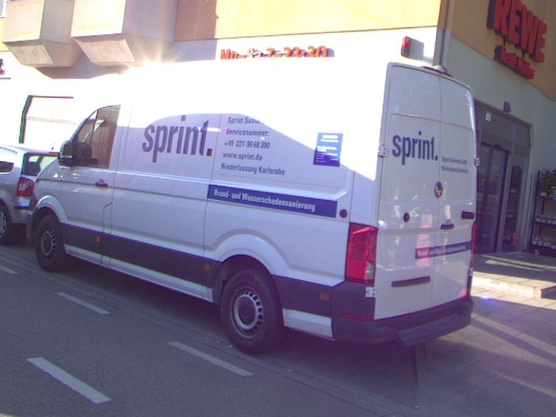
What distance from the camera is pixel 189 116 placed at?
5972mm

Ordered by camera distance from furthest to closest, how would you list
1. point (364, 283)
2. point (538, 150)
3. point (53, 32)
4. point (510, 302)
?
point (53, 32), point (538, 150), point (510, 302), point (364, 283)

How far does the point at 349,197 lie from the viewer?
4656mm

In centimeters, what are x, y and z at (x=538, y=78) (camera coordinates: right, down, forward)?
(589, -283, 1334)

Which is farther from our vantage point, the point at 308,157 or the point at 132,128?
the point at 132,128

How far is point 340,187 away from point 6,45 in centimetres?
1525

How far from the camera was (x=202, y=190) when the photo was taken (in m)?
5.73

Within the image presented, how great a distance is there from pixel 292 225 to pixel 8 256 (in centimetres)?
535

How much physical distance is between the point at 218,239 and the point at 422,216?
6.06ft

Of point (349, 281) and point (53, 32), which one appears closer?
point (349, 281)

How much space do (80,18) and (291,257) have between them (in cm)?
1171

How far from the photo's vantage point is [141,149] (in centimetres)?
646

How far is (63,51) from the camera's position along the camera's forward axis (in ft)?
52.3

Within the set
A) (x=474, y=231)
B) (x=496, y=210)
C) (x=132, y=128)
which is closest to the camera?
(x=474, y=231)

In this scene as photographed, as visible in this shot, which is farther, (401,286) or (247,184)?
(247,184)

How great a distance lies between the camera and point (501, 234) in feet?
42.9

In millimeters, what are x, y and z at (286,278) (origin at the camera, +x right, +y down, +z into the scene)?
(70, 549, 4990)

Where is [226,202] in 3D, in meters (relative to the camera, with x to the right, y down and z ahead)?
(-0.46, -0.05, 5.45)

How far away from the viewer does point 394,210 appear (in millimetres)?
4648

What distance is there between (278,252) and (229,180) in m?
0.87

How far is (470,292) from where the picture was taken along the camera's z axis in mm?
5802

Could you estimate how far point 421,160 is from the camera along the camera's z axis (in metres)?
4.89

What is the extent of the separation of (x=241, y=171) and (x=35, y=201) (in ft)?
12.8
